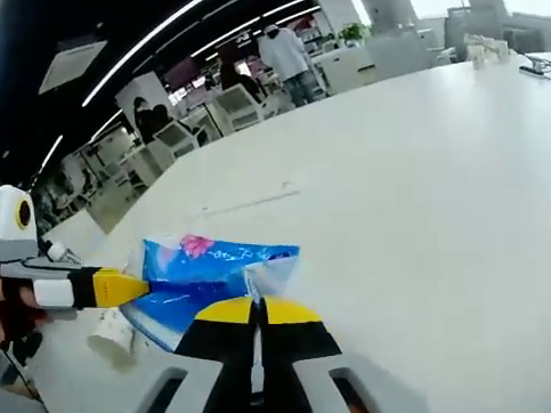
For the log: distance between the paper cup seen at x=111, y=333 and the blue packet seen at x=207, y=262? Around 0.23 m.
For the log: distance between point x=402, y=167 and point x=162, y=135? Around 2.95 m.
For the log: distance between point x=280, y=58 and point x=98, y=144? Around 4.72 m.
For the log: distance between point x=312, y=43 and point x=102, y=135? Around 5.20 m.
Is the blue packet seen at x=207, y=262 set back farther from the camera than the paper cup seen at x=111, y=333? Nope
I want to know how far point x=102, y=135 is from the camera. Point x=102, y=135 sits about 4.38 m away.
Which has the larger distance to the camera, point x=402, y=167 or point x=162, y=135? Point x=162, y=135 is the farther one.
Camera-to-point x=280, y=58 range? Somewhere near 2.20 m.
